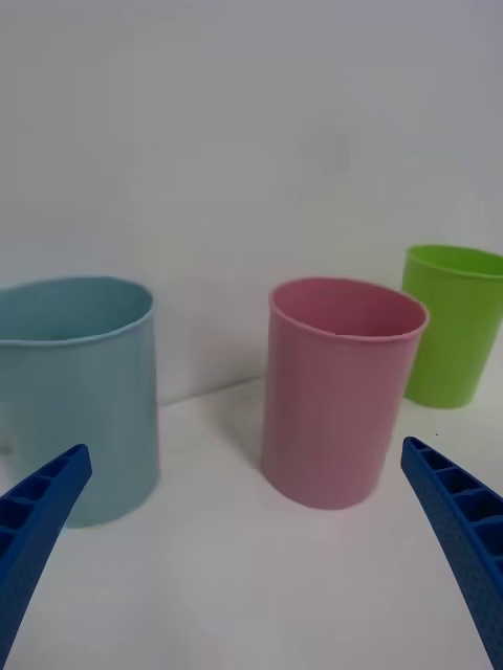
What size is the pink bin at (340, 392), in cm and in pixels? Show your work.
Actual size ≈ 27.0 cm
Edges: (289, 498), (358, 281)
Size in the image = sqrt((358 - 289)^2 + (498 - 281)^2) = 228 px
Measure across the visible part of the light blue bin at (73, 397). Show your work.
Actual size ≈ 26.8 cm
Edges: (74, 277), (82, 526)
Size in the image = sqrt((82 - 74)^2 + (526 - 277)^2) = 249 px
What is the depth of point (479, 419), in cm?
62.2
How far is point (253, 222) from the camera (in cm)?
57.4
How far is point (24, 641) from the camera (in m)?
0.333
